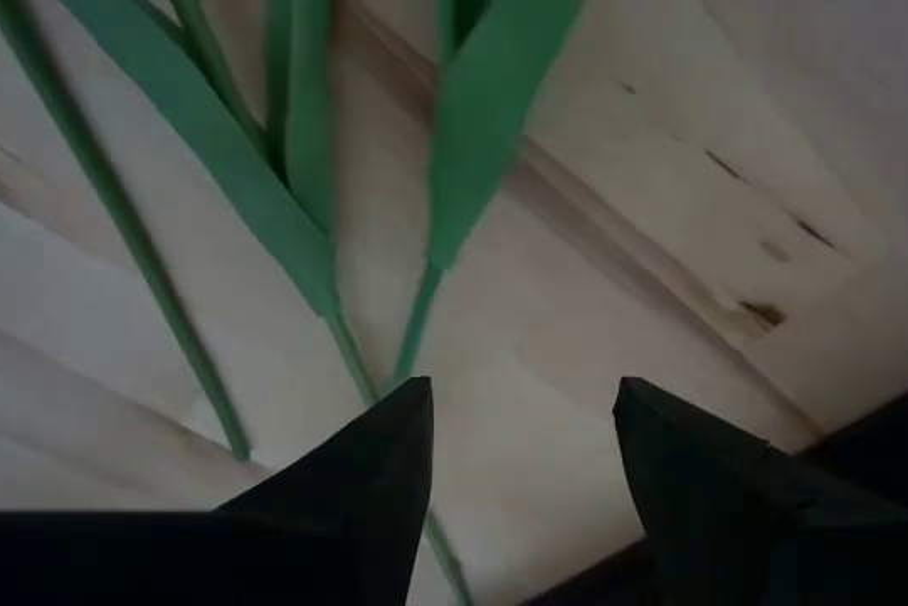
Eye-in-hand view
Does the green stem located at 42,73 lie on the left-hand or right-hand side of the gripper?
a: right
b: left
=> b
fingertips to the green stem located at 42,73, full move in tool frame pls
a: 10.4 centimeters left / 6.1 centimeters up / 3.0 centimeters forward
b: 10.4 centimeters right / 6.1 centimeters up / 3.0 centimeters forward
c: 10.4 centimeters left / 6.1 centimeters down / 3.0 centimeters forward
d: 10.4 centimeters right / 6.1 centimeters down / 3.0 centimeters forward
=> a
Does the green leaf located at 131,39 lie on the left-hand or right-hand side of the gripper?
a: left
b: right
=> a
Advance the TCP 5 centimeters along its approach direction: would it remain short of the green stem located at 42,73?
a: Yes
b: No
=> b
